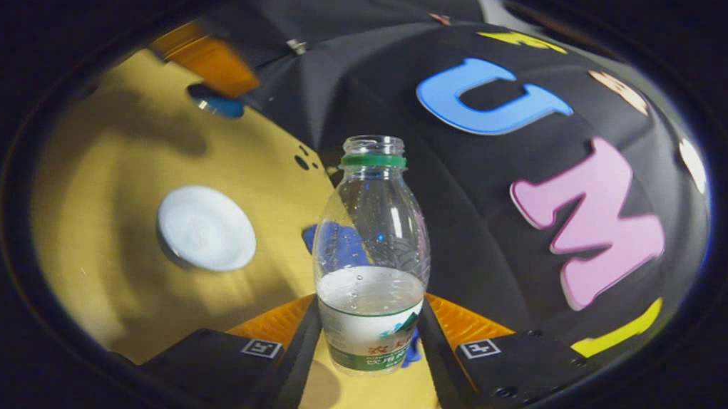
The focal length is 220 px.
Which is closer: pixel [473, 162], pixel [520, 290]? Reply in plain English. -> Looks like pixel [520, 290].
what's the real distance pixel [245, 332] to pixel [473, 162]
Reply in plain English. -> The distance is about 51.8 centimeters.
Estimate the distance that separates pixel [520, 290] and pixel [441, 136]. Reply in plain English. -> That's roughly 45.5 centimeters.
How far back from the lens is pixel [384, 79]? Reply in plain English. -> Close to 53.8 centimeters.
Who's farther from the camera here, pixel [377, 245] or pixel [337, 122]? Reply in plain English. -> The more distant is pixel [337, 122].
is pixel [245, 332] closer than 4 centimeters to the camera
Answer yes or no. -> no
Find the distance between pixel [384, 79] and pixel [377, 245]. Reply in plain English. -> Roughly 63.7 centimeters in a straight line.
